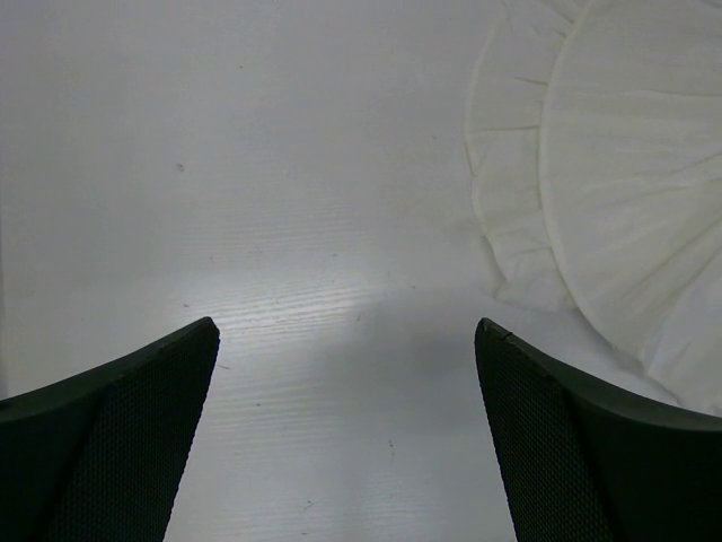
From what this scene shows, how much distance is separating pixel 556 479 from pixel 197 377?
0.098 m

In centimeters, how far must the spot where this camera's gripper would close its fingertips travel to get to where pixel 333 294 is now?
21.1

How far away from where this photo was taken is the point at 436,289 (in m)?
0.359

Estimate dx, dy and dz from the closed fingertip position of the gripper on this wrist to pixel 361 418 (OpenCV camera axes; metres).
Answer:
(0.006, 0.096, 0.200)

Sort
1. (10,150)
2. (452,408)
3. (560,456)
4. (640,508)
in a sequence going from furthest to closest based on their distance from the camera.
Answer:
(10,150) > (452,408) > (560,456) > (640,508)

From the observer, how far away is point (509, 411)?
0.368 ft

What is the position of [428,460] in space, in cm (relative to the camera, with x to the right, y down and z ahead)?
(5.3, 14.5, 34.6)

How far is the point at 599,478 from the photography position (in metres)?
0.070

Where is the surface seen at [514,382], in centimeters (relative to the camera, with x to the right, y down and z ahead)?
(3.8, 2.6, 10.8)

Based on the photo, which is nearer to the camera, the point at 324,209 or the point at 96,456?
the point at 96,456

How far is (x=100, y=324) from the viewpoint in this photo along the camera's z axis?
1.176ft

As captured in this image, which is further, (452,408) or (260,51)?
(260,51)

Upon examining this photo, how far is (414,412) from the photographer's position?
349 millimetres

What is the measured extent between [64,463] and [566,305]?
0.357m

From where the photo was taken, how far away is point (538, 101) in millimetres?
376

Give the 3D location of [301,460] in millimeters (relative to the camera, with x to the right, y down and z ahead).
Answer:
(-46, 145, 346)

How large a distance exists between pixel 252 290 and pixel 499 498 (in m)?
0.254

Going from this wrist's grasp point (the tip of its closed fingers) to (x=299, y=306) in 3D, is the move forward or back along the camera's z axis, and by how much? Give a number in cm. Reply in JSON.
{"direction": "forward", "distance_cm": 21.0}

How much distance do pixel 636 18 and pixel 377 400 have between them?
39.7cm

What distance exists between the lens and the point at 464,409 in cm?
34.9

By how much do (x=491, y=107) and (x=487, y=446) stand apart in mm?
279

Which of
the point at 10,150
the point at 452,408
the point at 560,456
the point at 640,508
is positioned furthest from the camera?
the point at 10,150

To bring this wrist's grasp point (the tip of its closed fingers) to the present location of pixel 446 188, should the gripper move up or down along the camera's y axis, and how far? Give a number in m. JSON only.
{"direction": "up", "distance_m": 0.089}

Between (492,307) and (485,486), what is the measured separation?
0.139 meters

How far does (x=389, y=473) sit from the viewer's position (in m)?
0.345

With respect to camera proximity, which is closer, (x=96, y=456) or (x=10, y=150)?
(x=96, y=456)

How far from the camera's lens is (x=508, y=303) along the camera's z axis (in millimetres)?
358
